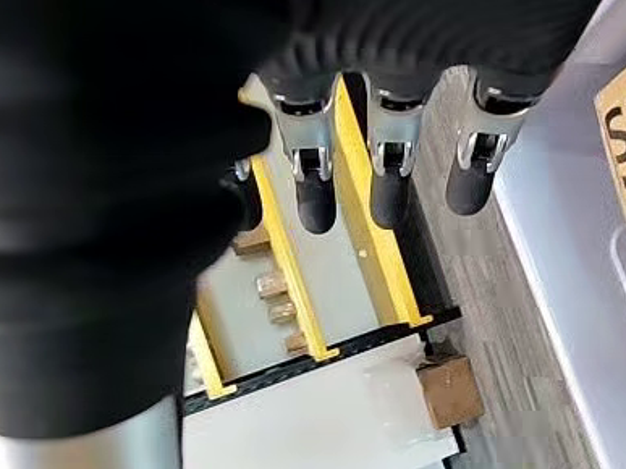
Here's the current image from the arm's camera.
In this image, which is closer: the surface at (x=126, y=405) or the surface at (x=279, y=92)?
The surface at (x=126, y=405)
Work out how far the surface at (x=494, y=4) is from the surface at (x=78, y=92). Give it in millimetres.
Around 59 millimetres
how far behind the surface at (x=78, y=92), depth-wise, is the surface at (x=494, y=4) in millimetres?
Around 26 millimetres
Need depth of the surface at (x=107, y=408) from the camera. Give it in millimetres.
Around 66 millimetres
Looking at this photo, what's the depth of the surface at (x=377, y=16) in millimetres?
Around 78 millimetres
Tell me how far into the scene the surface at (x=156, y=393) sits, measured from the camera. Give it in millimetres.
Around 70 millimetres
